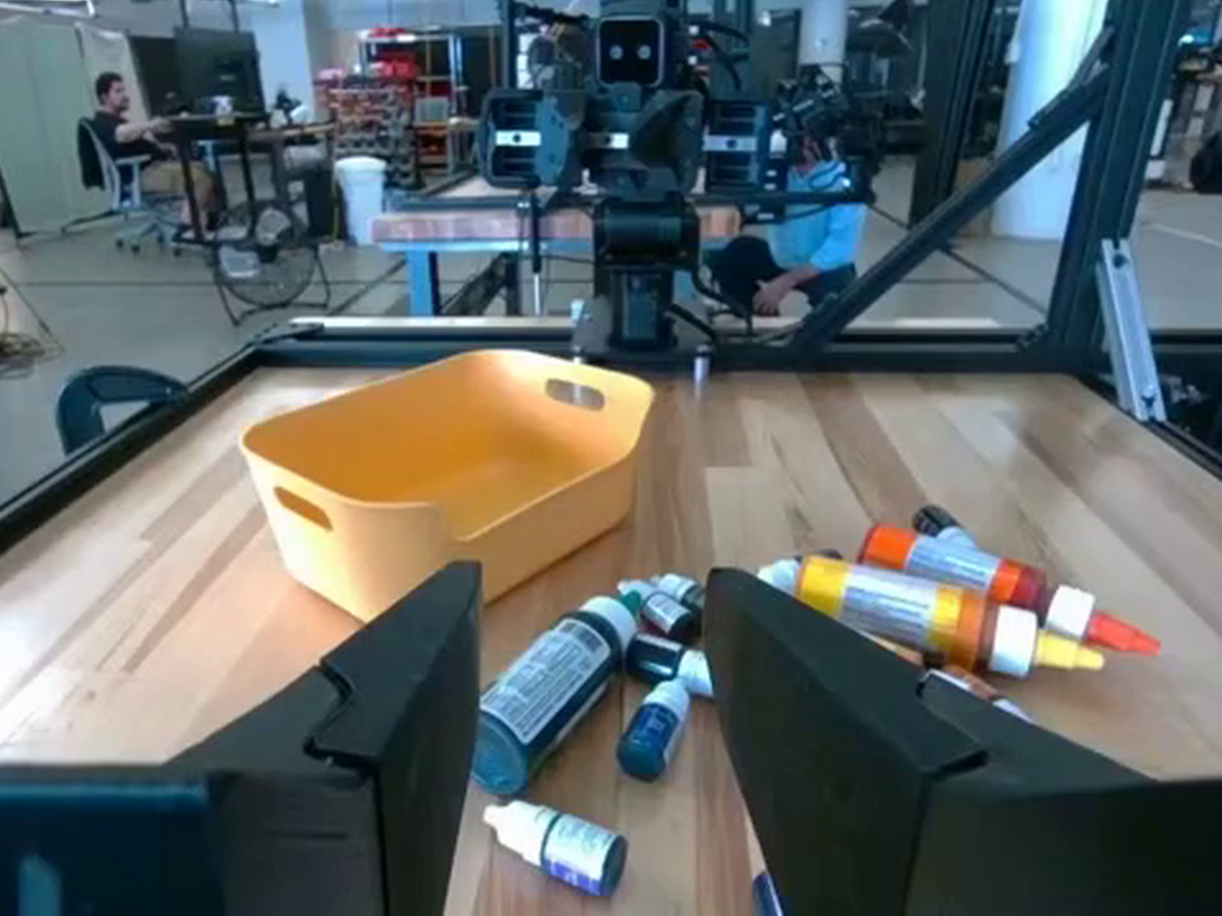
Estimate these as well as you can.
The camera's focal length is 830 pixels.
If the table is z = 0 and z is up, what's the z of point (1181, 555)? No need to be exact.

0 cm.

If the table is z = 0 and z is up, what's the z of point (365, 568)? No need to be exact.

4 cm.

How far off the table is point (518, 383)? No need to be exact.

6 cm.

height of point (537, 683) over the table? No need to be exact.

3 cm.

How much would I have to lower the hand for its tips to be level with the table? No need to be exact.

18 cm.

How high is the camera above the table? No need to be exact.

24 cm.

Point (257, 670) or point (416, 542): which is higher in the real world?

Point (416, 542).

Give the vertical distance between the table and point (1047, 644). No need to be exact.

2 cm.

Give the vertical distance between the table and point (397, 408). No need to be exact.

6 cm.

